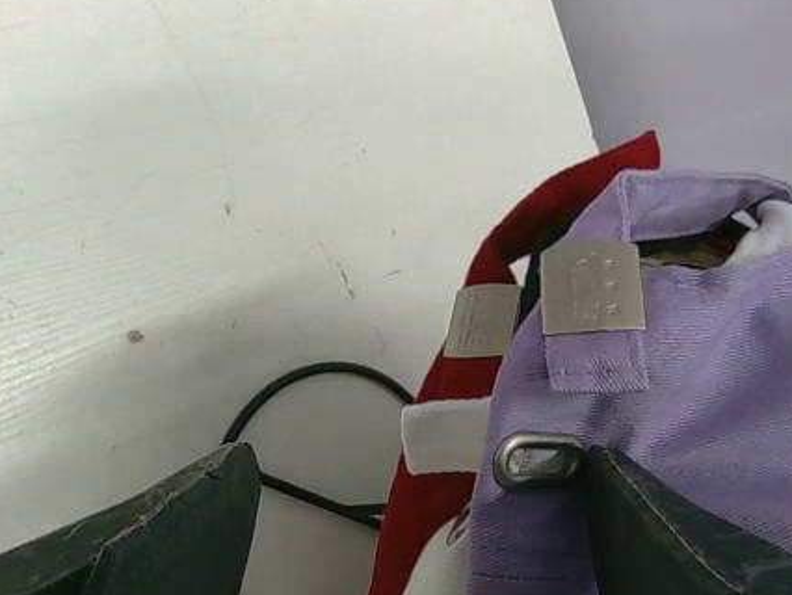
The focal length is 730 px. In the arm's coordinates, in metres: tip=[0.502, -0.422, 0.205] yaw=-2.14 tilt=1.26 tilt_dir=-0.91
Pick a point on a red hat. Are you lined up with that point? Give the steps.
Red hat: at (422, 502)
Going straight down, the gripper lands at: (417, 462)
Offset right in the picture ≈ 0.020 m
Offset up in the picture ≈ -0.006 m
Picture right, in the arm's axes = (cos(yaw), sin(yaw)) = (cos(-2.14), sin(-2.14)) = (-0.539, -0.842)
Picture up, in the arm's axes = (-sin(yaw), cos(yaw)) = (0.842, -0.539)
Move = offset right · picture right + offset up · picture up = 0.020 · (-0.539, -0.842) + (-0.006) · (0.842, -0.539) = (-0.016, -0.014) m
New position = tip + move = (0.502, -0.422) + (-0.016, -0.014) = (0.486, -0.436) m
Length of the move = √((-0.016)² + (-0.014)²) = 0.021 m
Lined up (within 0.02 m)? 0.021 ≥ 0.02, so no
